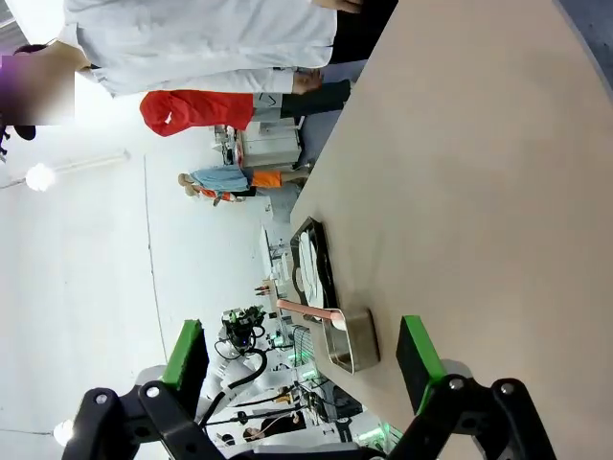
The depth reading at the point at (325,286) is 86.4 centimetres.
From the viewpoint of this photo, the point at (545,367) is 22.8 centimetres away.
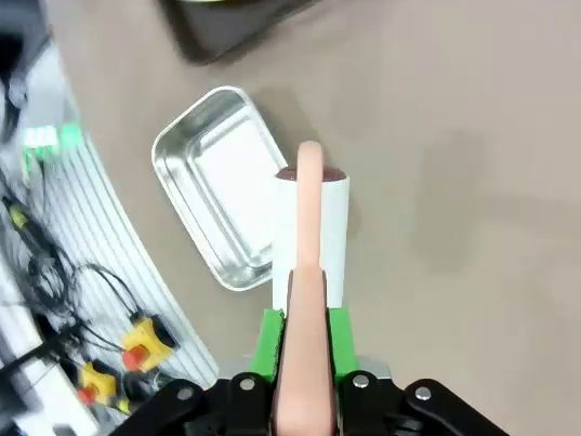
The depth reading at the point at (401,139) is 36.4 centimetres.
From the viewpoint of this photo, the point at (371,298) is 40.2 centimetres away.
